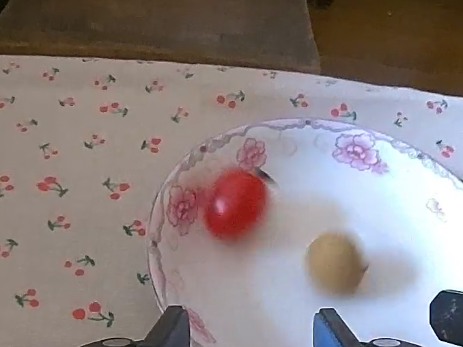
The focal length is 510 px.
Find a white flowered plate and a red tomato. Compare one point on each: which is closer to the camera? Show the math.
White flowered plate: at (425, 235), depth: about 27.9 cm
Red tomato: at (239, 195), depth: about 24.9 cm
Depths: 24.9 < 27.9
Closer: red tomato
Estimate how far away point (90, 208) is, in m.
0.268
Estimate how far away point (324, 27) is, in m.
0.938
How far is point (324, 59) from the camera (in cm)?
86.9
